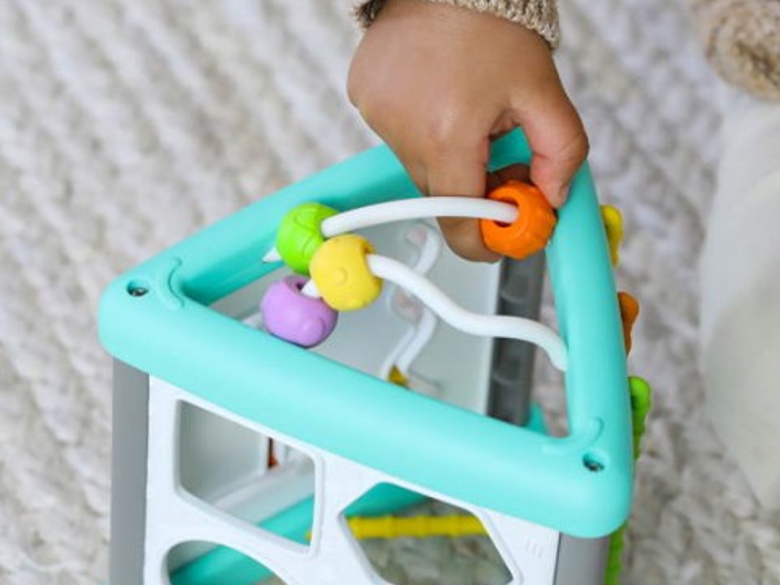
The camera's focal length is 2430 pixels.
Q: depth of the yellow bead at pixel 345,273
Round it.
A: Around 78 cm
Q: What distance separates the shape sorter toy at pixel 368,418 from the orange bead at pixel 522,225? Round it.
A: Around 9 cm
